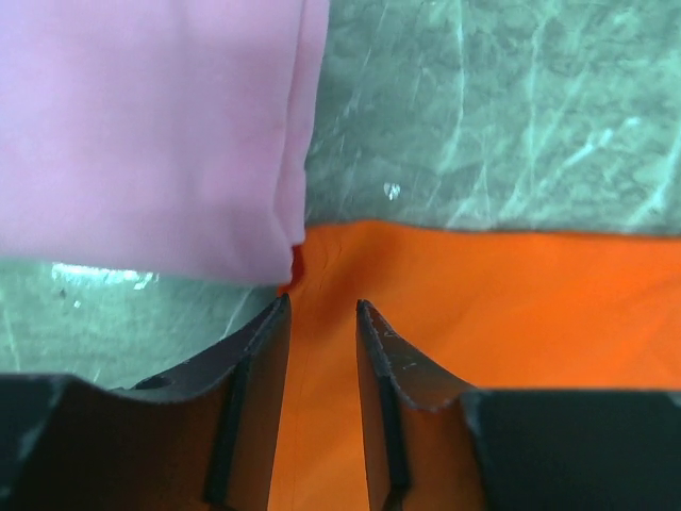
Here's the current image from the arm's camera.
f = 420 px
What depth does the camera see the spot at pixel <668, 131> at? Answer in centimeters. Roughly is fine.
20cm
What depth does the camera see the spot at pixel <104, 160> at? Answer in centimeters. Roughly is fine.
10cm
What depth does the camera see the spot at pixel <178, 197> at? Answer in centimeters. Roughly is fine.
11cm
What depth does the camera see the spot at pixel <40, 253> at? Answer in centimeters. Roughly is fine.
11cm
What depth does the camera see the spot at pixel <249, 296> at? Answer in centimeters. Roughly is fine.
17cm
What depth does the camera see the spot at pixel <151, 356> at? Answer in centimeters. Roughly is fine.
16cm
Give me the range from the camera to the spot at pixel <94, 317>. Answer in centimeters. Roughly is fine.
15cm
